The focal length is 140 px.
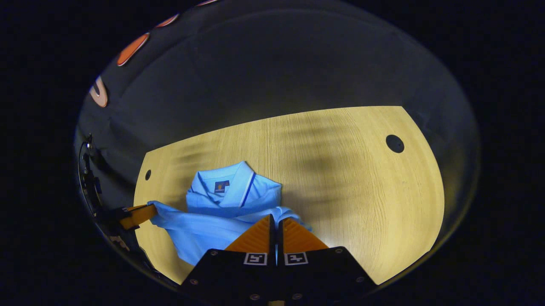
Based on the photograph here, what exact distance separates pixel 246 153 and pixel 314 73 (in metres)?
0.25

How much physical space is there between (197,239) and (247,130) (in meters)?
0.32

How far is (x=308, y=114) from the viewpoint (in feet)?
1.10

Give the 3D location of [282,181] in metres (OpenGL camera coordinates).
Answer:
(0.017, -0.054, -0.255)

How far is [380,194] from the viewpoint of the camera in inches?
7.27

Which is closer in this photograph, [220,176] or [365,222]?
[365,222]

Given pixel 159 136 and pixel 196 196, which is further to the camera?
pixel 159 136

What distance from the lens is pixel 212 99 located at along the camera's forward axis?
266 mm

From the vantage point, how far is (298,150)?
0.28 meters

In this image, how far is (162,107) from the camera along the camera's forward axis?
242 millimetres

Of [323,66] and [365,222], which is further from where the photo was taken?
[323,66]

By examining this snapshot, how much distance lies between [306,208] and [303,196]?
2.5cm

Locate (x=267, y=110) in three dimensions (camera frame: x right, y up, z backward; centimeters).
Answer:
(-1.4, 13.2, -32.7)

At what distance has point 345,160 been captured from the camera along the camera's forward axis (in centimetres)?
24.3

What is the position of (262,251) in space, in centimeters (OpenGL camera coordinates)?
(-0.7, -7.8, -7.5)

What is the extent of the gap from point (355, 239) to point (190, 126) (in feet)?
1.62

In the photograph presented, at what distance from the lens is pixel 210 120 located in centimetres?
33.3

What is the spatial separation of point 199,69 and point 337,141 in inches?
13.17

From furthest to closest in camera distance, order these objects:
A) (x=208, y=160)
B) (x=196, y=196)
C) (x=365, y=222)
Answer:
1. (x=208, y=160)
2. (x=196, y=196)
3. (x=365, y=222)

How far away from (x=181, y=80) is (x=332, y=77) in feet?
1.06

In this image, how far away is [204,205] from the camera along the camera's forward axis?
0.824 feet

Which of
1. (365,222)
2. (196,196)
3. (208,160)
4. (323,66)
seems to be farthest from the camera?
(208,160)

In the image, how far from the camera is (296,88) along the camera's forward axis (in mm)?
262
